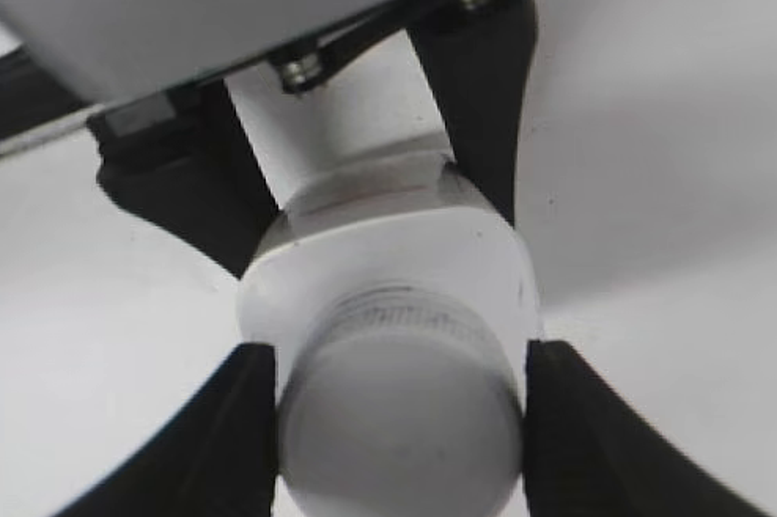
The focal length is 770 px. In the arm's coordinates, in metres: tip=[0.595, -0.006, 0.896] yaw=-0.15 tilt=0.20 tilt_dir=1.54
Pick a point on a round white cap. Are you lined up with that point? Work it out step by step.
Round white cap: at (395, 440)
Where the gripper would land: (403, 400)
Gap right in the picture ≈ -0.001 m
Gap up in the picture ≈ -0.003 m
Picture right, in the arm's axes = (cos(yaw), sin(yaw)) = (cos(-0.15), sin(-0.15)) = (0.989, -0.149)
Picture up, in the arm's axes = (-sin(yaw), cos(yaw)) = (0.149, 0.989)
Move = gap right × picture right + gap up × picture up = -0.001 × (0.989, -0.149) + (-0.003) × (0.149, 0.989) = (-0.001, -0.003) m
Target = tip + move = (0.595, -0.006) + (-0.001, -0.003) = (0.594, -0.009) m
Length of the move = √((-0.001)² + (-0.003)²) = 0.003 m
Lined up (within 0.02 m)? 0.003 < 0.02, so yes
